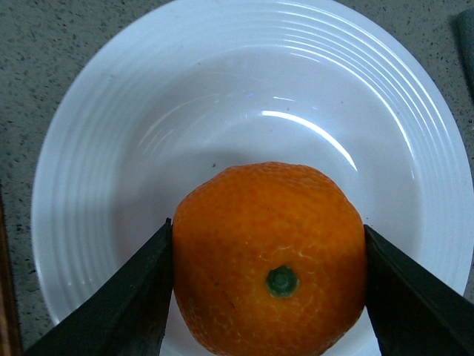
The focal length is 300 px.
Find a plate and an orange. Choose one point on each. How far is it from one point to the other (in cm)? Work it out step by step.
Plate: at (112, 148), depth ≈ 12.9 cm
Orange: at (270, 259), depth ≈ 7.8 cm
Offset across the image ≈ 7.3 cm
Depth offset = 12.9 − 7.8 = 5.1 cm
Straight-line distance = √(offset across the image² + depth offset²) = √(7.3² + 5.1²) = 8.9 cm
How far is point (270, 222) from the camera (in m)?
0.08
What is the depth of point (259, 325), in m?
0.08
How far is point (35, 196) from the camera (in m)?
0.12
